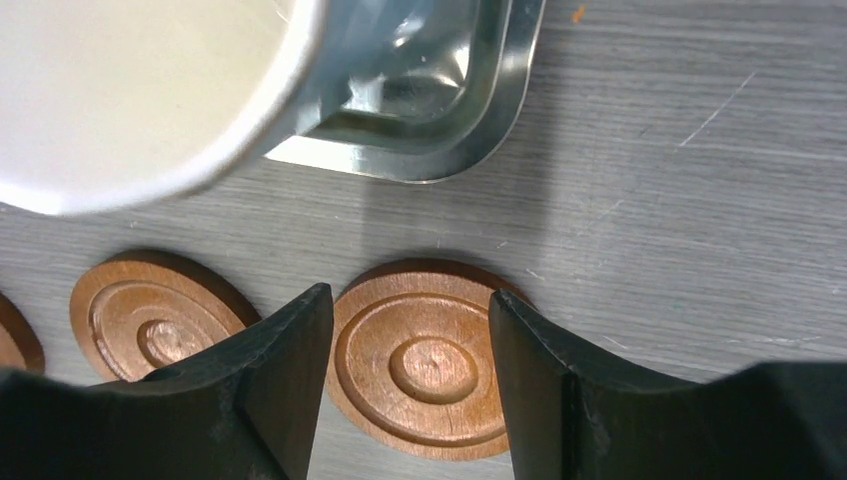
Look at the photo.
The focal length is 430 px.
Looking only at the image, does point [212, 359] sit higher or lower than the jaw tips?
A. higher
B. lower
B

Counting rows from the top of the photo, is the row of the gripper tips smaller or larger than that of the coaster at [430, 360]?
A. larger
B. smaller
B

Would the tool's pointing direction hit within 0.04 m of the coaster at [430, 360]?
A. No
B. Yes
A

